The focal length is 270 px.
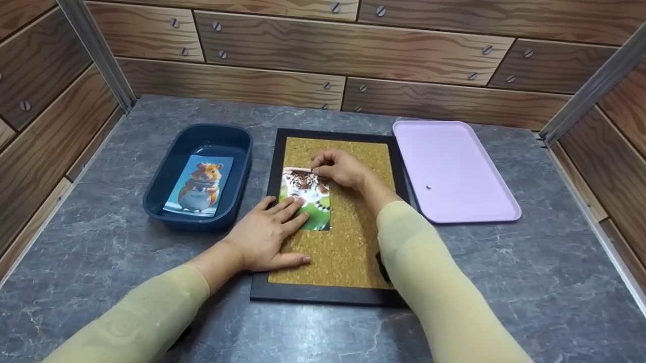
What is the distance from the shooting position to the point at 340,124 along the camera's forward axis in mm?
731

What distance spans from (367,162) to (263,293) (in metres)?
0.362

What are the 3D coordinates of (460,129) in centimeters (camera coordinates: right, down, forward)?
(39.1, -12.2, 72.5)

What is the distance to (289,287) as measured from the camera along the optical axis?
0.462 metres

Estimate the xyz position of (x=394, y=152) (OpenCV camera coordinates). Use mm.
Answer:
(198, -56, 667)

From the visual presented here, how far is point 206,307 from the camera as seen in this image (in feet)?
1.481

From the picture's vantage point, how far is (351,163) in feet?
1.760

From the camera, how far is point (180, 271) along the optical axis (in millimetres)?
375

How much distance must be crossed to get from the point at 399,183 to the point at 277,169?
274 mm

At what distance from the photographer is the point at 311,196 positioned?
57.6 centimetres

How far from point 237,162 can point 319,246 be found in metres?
0.269

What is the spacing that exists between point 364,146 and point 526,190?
1.271 ft

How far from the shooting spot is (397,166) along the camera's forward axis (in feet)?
2.100

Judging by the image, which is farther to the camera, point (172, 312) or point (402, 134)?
point (402, 134)

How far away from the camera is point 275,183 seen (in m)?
0.583

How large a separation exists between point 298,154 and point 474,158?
0.425m

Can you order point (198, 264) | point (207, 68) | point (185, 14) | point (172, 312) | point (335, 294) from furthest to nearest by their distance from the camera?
point (207, 68) > point (185, 14) > point (335, 294) > point (198, 264) > point (172, 312)

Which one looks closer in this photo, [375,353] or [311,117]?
[375,353]

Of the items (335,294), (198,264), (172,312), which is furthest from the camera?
(335,294)

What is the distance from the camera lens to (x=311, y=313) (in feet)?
1.479

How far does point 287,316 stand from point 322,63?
55.2 cm

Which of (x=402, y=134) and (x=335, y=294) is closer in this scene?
(x=335, y=294)

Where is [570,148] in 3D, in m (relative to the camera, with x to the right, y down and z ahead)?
(0.696, -0.073, 0.742)
